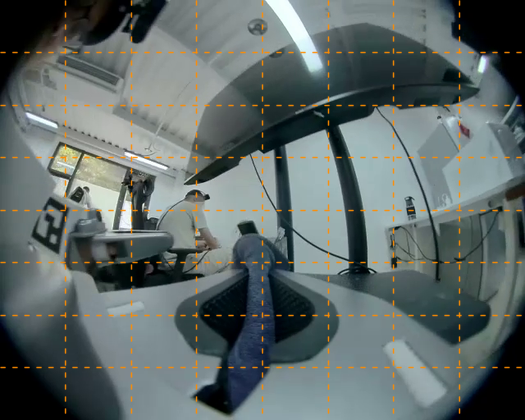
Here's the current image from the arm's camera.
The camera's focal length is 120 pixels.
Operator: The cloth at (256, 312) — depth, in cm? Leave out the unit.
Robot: 7.2
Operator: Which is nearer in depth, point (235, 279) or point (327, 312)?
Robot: point (327, 312)
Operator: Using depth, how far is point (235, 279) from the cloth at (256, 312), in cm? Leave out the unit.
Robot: 2.8
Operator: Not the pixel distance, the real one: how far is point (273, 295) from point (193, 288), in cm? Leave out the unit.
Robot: 6.1
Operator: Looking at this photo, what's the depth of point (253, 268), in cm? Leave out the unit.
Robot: 9.6
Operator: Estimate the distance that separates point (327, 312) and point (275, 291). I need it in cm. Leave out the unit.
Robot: 5.0
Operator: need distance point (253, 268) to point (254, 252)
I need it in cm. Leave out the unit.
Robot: 1.3
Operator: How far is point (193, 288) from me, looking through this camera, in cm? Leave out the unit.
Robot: 6.2
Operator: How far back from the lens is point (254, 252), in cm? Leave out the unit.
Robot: 10.3
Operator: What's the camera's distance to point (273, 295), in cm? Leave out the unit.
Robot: 8.7
